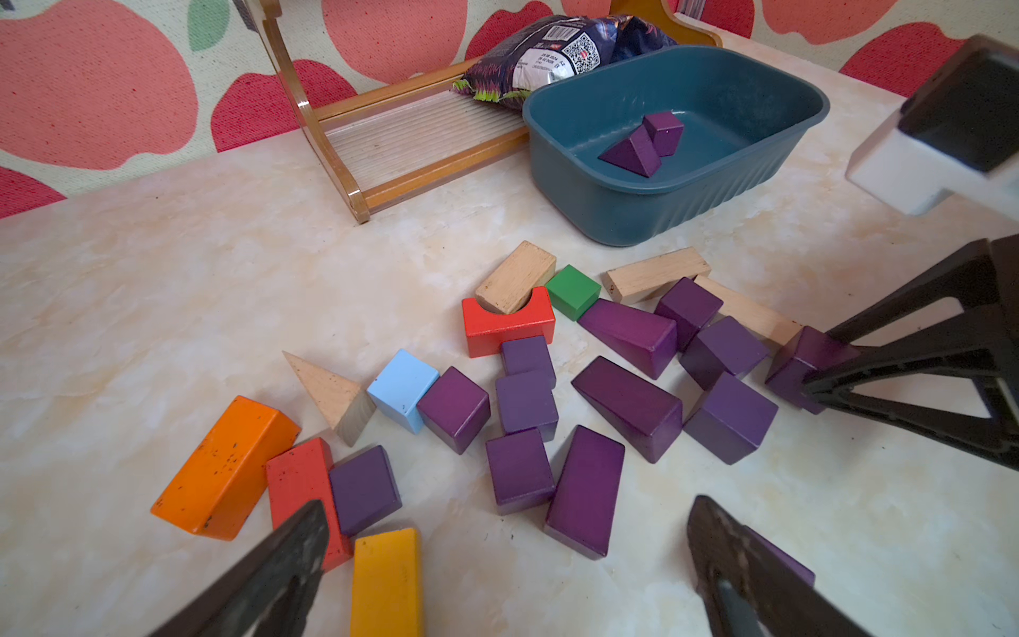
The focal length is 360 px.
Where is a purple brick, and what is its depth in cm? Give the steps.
Position in the image: (638, 407)
Edges: (611, 424), (651, 384)
Size in the image = √((651 − 611)² + (424 − 384)²) = 57 px
True size ≈ 3.2 cm
Distance from the camera = focal length × true size / size in the image = 360 × 3.2 / 57 = 20.2 cm
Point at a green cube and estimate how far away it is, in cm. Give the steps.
Position in the image: (571, 288)
Edges: (553, 278), (590, 306)
Size in the image = √((590 − 553)² + (306 − 278)²) = 46 px
True size ≈ 3.3 cm
Distance from the camera = focal length × true size / size in the image = 360 × 3.3 / 46 = 25.8 cm
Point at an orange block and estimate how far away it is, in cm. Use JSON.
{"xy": [207, 502], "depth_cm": 17.0}
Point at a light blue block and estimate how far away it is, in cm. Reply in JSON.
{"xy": [408, 377], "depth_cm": 20.4}
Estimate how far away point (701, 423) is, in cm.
19.6
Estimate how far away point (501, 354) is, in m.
0.233
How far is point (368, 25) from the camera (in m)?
0.436
